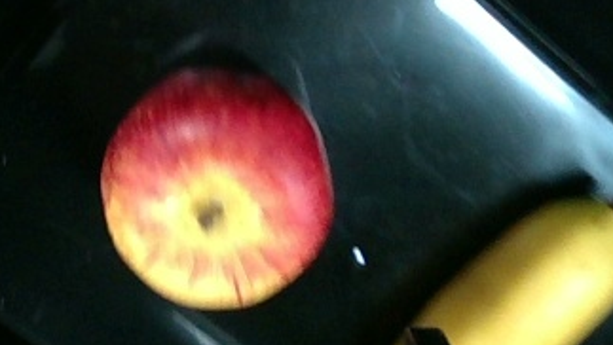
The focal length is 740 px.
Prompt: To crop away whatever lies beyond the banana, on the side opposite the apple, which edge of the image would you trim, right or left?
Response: right

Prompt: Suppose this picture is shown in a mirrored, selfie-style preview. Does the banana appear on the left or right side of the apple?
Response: left

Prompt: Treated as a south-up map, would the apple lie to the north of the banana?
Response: no

